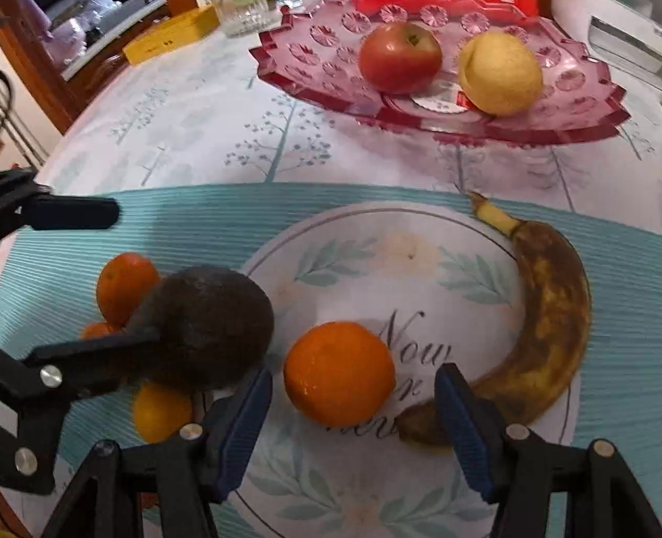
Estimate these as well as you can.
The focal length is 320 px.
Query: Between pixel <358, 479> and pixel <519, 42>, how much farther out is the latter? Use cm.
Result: roughly 3.3 cm
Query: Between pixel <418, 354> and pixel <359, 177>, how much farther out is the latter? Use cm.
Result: roughly 5.5 cm
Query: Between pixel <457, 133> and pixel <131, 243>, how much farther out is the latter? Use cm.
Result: roughly 9.7 cm
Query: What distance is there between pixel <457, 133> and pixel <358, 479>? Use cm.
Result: roughly 15.7 cm
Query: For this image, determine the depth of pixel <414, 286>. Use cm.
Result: roughly 16.1 cm
